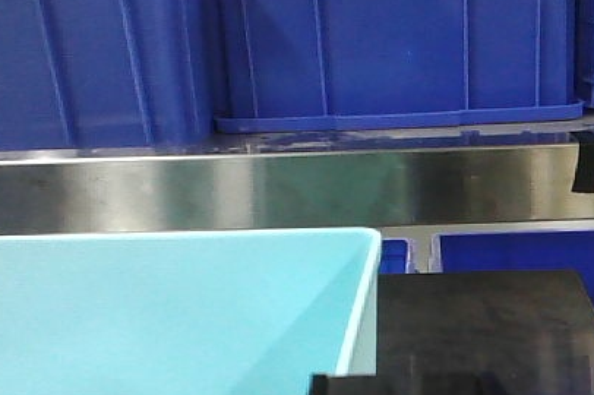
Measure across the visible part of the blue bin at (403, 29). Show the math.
True size ~ 32.1 cm
Opposite edges: (225, 38), (572, 21)
Size in the image = sqrt((572 - 225)**2 + (38 - 21)**2) = 347 px
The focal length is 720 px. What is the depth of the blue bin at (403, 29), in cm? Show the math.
Distance from the camera = focal length * true size / size in the image = 720 * 32.1 / 347 = 66.6 cm
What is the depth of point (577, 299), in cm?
51.4
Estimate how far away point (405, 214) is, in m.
0.533
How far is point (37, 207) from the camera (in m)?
0.540
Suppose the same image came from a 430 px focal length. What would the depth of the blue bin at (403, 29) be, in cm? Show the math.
Distance from the camera = focal length * true size / size in the image = 430 * 32.1 / 347 = 39.8 cm
